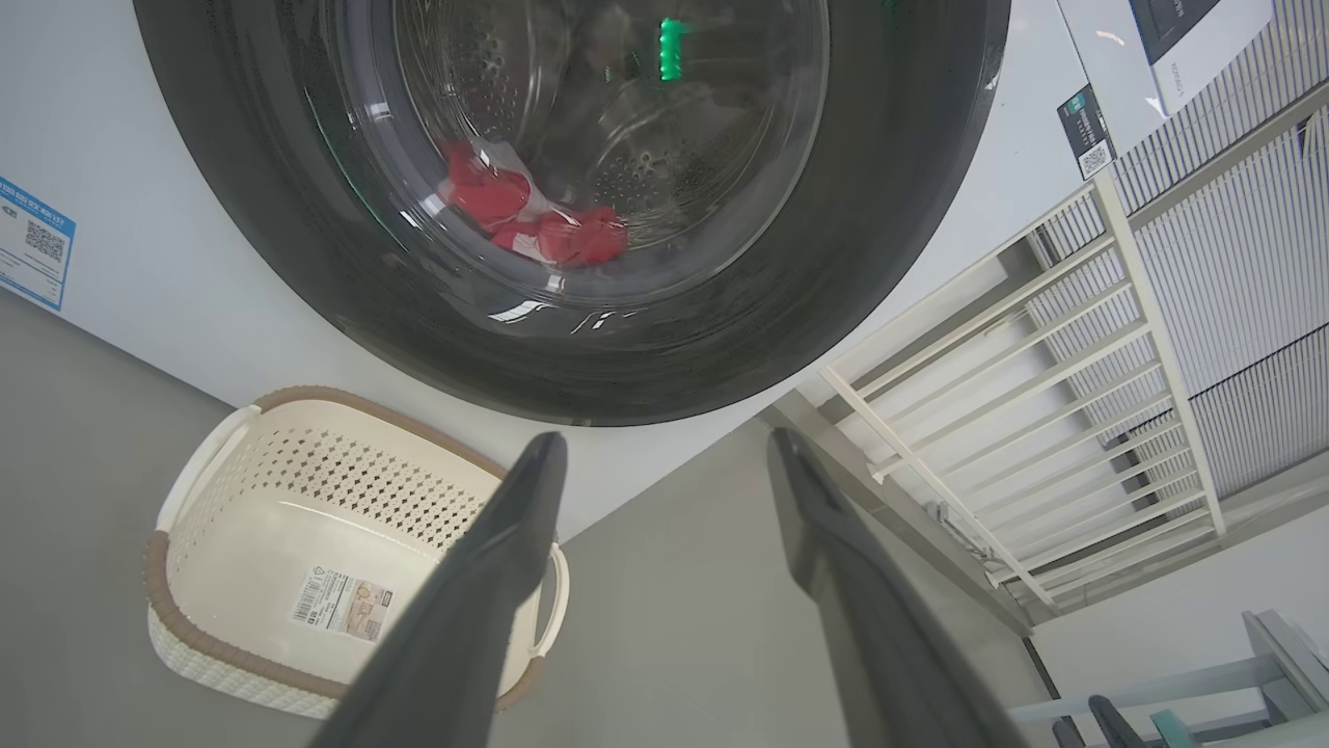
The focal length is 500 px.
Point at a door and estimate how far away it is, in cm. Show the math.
Pixel: (884, 260)
Endpoints: (228, 213), (946, 213)
Size in pixels = 946 − 228 = 718 px
Physical size ≈ 47.4 cm
Distance from the camera = focal length × physical size / size in pixels = 500 × 47.4 / 718 = 33.0 cm
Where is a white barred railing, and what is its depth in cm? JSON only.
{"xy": [1038, 415], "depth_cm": 170.1}
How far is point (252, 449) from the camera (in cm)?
42.6
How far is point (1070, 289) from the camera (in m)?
1.415
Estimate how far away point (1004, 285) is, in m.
1.475
